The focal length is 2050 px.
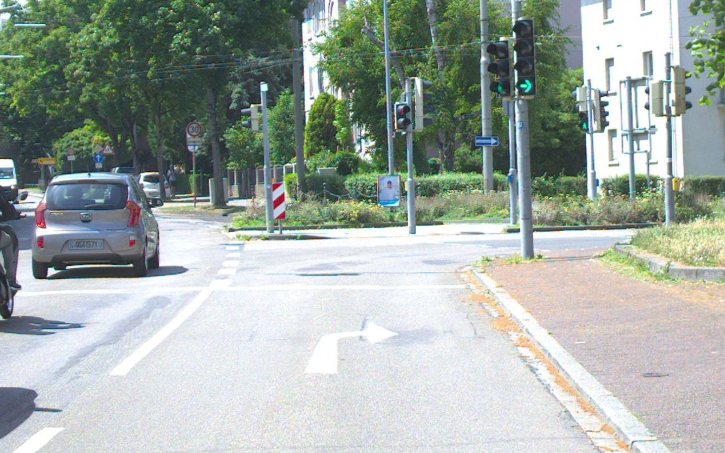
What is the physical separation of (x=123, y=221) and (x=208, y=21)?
48.3 metres

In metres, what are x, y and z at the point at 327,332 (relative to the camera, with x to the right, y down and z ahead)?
(-0.33, 0.98, 19.22)

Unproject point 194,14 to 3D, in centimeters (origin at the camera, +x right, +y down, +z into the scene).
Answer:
(-628, -790, 7697)

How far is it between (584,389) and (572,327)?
3961 millimetres

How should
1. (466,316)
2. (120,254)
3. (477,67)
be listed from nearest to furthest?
(466,316) → (120,254) → (477,67)

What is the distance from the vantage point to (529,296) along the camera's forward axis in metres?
22.5

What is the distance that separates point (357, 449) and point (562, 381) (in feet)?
12.5

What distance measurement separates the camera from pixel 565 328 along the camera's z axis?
18271 millimetres

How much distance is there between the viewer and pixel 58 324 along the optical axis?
2042 centimetres

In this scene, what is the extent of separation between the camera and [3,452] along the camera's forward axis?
1129cm

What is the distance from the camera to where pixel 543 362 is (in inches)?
635

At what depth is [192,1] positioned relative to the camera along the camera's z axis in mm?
76058

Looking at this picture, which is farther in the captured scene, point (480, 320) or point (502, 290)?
point (502, 290)

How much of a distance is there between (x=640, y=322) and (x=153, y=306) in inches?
267

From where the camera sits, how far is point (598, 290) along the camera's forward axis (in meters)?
22.9

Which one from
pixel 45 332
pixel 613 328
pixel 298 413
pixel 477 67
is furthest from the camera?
pixel 477 67

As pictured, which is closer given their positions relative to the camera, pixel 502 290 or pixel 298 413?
pixel 298 413

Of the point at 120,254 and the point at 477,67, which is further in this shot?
the point at 477,67

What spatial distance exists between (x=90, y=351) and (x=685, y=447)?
7577 millimetres

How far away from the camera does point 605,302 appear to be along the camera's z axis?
21.2 m

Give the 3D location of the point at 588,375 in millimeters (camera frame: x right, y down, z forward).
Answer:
(1608, 1052, 14599)

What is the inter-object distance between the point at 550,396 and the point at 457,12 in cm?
6636

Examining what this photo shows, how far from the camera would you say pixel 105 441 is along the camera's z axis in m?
11.8
